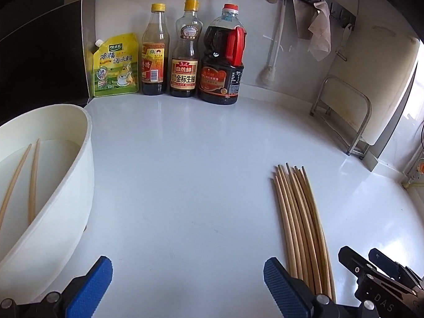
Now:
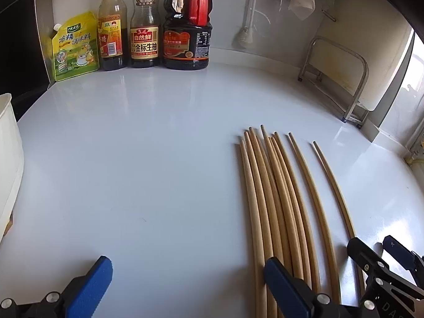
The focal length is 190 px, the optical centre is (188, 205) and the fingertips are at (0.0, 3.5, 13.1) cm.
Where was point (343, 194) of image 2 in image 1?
[347, 221]
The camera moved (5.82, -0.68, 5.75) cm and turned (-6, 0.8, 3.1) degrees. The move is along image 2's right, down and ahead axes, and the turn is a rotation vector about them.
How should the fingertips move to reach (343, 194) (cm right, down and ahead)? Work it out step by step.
In image 1: (347, 221)
Lens distortion: too large to triangulate
Estimated depth ≈ 16.4 cm
Right of the camera ≈ 18.0 cm
Down from the camera ≈ -1.2 cm
Offset = (right, down, depth) - fingertips = (18.0, -1.2, 16.4) - (0.0, 3.5, 13.1) = (18.0, -4.7, 3.3) cm
Would closing now pinch that exact spot? no
